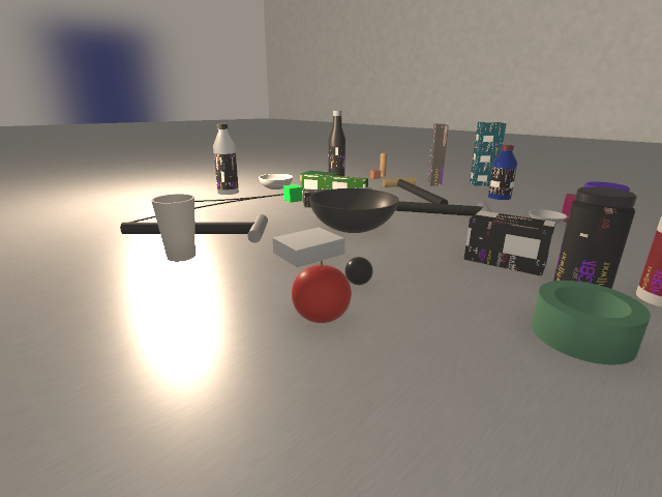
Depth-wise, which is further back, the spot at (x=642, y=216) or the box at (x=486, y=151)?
The box at (x=486, y=151) is further away.
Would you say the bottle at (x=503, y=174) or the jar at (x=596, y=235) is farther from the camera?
Looks like the bottle.
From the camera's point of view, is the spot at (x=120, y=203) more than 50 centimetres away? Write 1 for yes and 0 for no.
1
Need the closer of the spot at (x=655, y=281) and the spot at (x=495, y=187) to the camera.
The spot at (x=655, y=281), by the look of it.
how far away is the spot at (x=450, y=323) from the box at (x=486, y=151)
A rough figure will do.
Somewhere around 93 centimetres.
